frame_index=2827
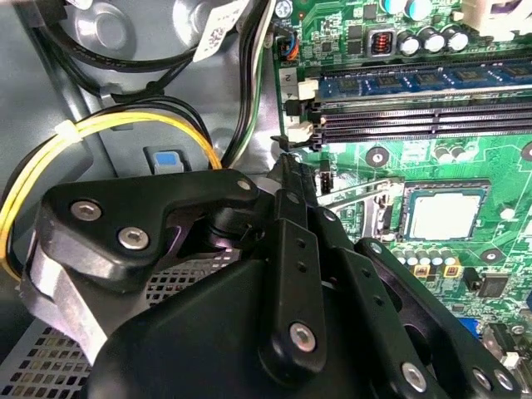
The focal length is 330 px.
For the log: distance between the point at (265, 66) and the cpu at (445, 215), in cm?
Roughly 12.6 cm.
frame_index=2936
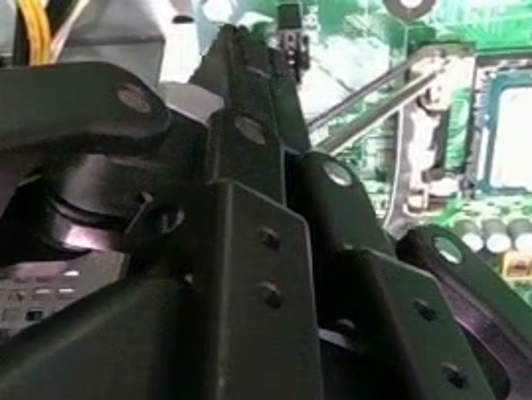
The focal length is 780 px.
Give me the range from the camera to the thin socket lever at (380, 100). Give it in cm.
Roughly 19.6 cm.
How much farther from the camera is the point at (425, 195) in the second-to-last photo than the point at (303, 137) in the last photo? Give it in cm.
4.1 cm.
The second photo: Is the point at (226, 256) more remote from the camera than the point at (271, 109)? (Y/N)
N.
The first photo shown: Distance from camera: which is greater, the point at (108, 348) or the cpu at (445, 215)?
The cpu at (445, 215).
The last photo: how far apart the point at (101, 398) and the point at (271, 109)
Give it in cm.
Roughly 7.7 cm.
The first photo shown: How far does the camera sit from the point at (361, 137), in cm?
Roughly 16.0 cm.
